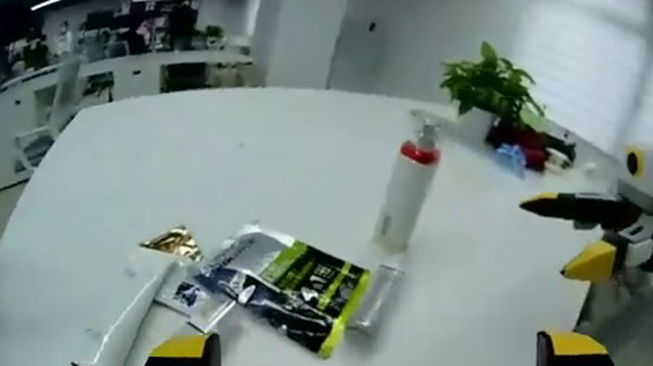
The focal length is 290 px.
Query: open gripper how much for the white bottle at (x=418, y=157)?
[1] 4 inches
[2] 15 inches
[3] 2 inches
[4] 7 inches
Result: 3
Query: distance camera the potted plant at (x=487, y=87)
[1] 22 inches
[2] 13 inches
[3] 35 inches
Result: 3
